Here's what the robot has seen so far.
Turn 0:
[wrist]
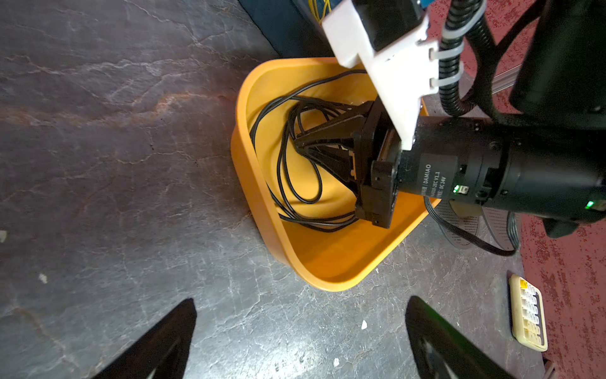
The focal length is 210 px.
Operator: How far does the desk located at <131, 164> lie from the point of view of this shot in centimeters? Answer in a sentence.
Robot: It's roughly 15.2 cm from the lens.
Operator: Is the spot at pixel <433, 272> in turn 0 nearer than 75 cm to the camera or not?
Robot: Yes.
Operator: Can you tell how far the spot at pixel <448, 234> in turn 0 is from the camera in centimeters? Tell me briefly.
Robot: Roughly 37.0 cm from the viewpoint.
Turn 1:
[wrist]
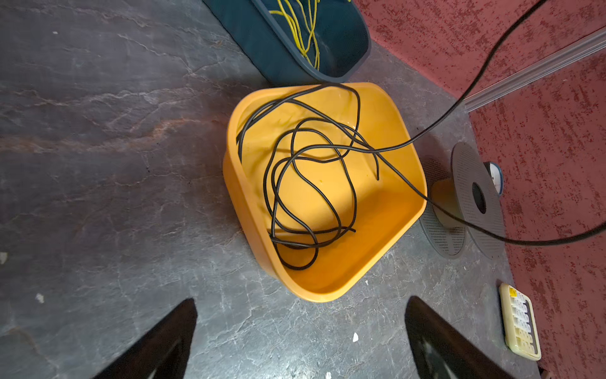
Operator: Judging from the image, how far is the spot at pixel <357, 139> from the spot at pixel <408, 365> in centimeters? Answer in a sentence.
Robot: I'd say 28.5 cm.
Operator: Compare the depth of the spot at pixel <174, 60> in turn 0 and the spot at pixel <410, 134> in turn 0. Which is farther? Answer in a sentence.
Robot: The spot at pixel <174, 60> in turn 0 is the more distant one.
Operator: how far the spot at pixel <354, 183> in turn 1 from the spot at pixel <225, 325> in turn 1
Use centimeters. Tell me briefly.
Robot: Just about 21.5 cm.
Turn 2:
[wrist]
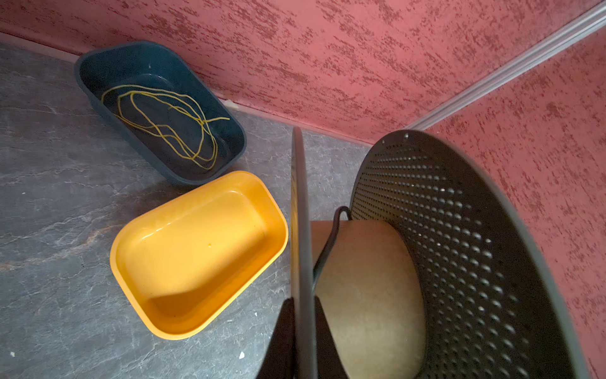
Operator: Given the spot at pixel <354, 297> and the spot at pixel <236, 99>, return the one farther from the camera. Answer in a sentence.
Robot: The spot at pixel <236, 99> lies farther out.
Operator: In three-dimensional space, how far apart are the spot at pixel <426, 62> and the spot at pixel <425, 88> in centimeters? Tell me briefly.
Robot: Roughly 10.9 cm in a straight line.
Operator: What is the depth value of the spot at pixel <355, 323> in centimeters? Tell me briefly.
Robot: 9.9 cm from the camera.
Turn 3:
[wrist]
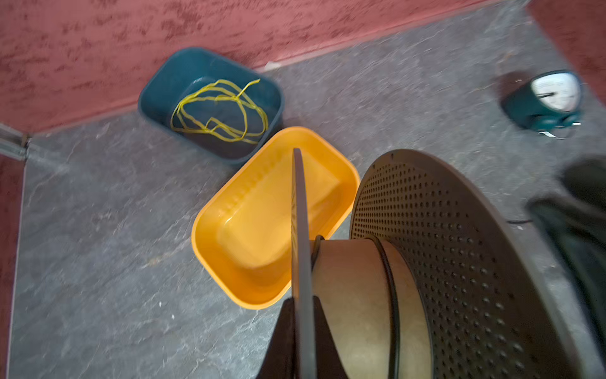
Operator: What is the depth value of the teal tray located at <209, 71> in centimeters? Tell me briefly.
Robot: About 42.6 cm.
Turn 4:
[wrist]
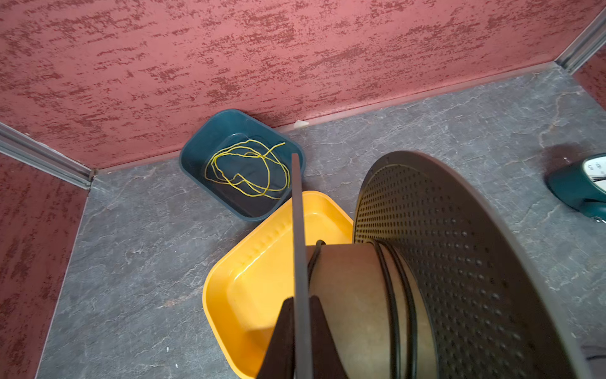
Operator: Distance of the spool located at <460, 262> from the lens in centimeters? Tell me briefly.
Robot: Roughly 8.3 cm from the viewpoint.
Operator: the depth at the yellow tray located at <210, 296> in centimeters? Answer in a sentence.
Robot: Its depth is about 32.2 cm.
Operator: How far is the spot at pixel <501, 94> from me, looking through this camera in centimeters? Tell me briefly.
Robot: Approximately 46.0 cm.
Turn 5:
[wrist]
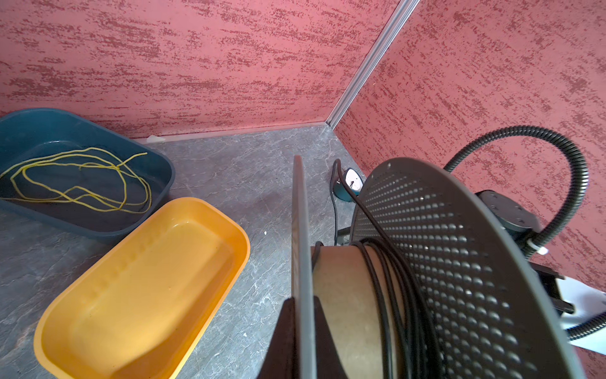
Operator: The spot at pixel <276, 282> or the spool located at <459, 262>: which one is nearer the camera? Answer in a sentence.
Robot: It's the spool located at <459, 262>.
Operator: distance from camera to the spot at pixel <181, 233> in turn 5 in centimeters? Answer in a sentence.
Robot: The depth is 39.8 cm.
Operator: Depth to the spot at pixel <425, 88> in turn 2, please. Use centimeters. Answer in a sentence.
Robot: It's 61.3 cm away.
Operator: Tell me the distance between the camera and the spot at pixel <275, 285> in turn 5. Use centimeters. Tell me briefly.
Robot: Depth: 42.8 cm.
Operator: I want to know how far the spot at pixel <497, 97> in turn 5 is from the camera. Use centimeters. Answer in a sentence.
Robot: I'd estimate 52.1 cm.
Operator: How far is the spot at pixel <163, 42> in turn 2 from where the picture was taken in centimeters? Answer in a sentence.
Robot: The camera is 37.9 cm from the spot at pixel <163, 42> in turn 2.
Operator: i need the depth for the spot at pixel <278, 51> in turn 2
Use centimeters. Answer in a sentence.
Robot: The depth is 42.8 cm.
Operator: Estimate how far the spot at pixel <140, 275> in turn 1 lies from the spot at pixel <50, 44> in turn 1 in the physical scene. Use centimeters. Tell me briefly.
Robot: Looks like 17.1 cm.
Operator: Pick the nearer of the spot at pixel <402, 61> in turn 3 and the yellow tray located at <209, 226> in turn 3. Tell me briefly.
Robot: Looks like the yellow tray located at <209, 226> in turn 3.
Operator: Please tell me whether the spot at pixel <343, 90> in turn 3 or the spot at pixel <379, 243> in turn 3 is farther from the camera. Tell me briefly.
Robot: Farther: the spot at pixel <343, 90> in turn 3
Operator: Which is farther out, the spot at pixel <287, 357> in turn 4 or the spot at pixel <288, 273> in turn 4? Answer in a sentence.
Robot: I think the spot at pixel <288, 273> in turn 4.
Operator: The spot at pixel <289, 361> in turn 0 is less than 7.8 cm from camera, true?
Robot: No.
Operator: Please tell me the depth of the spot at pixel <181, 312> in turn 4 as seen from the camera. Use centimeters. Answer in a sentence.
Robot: It's about 37.2 cm away.
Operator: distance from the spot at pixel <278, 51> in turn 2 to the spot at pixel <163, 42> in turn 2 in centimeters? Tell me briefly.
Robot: Around 20.5 cm, point to point.
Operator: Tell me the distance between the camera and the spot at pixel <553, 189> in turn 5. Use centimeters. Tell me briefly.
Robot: About 48.8 cm from the camera.
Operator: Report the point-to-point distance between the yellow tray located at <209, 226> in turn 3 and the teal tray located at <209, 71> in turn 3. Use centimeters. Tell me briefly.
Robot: About 29.2 cm, straight-line.
